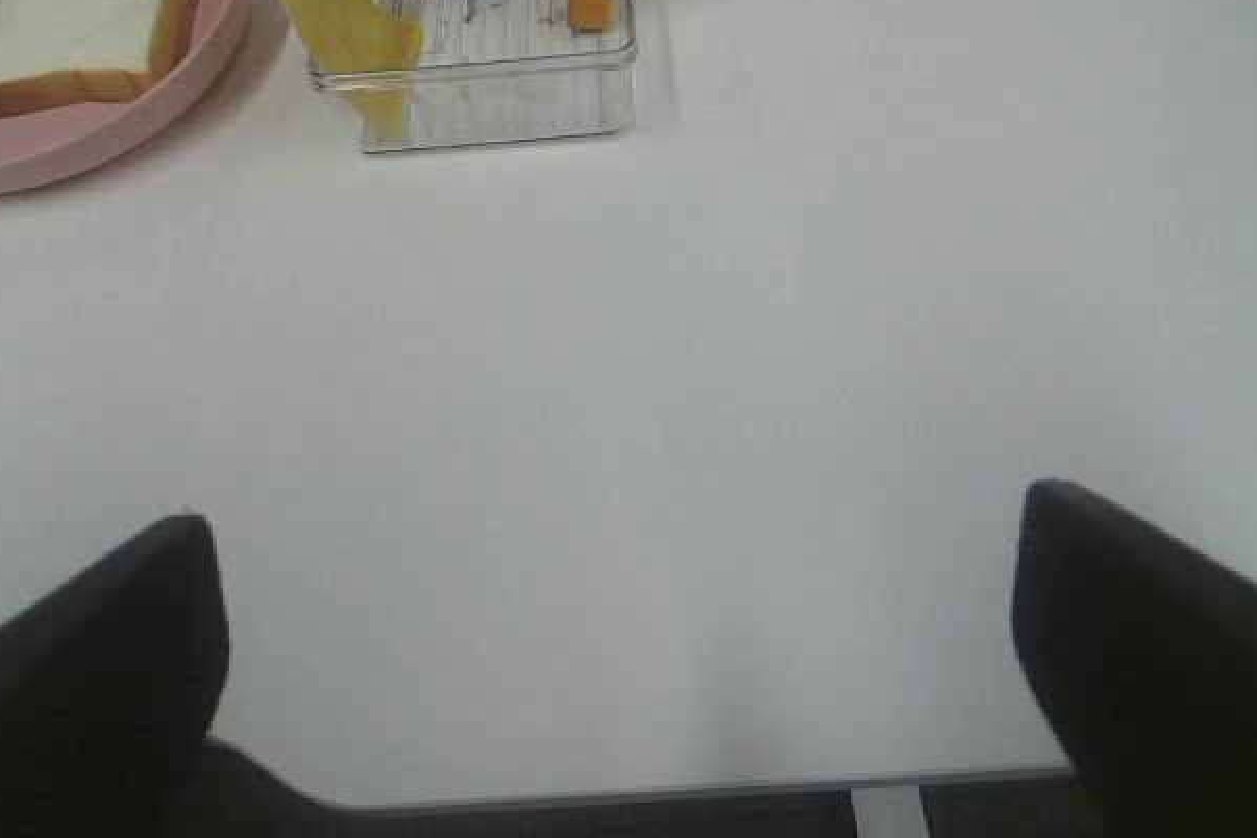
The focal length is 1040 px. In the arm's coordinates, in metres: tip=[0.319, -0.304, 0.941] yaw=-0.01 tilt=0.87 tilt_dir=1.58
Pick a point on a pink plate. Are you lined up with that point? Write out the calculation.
Pink plate: pixel (21, 151)
Going straight down, the gripper lands at: (601, 754)
Offset right in the image ≈ -0.251 m
Offset up in the image ≈ 0.251 m
Image right, in the arm's axes = (cos(yaw), sin(yaw)) = (cos(-0.01), sin(-0.01)) = (1.000, -0.010)
Image up, in the arm's axes = (-sin(yaw), cos(yaw)) = (0.010, 1.000)
Move = offset right × image right + offset up × image up = -0.251 × (1.000, -0.010) + 0.251 × (0.010, 1.000) = (-0.248, 0.254) m
New position = tip + move = (0.319, -0.304) + (-0.248, 0.254) = (0.071, -0.050) m
Length of the move = √((-0.248)² + 0.254²) = 0.355 m
Lined up (within 0.02 m)? 0.355 ≥ 0.02, so no
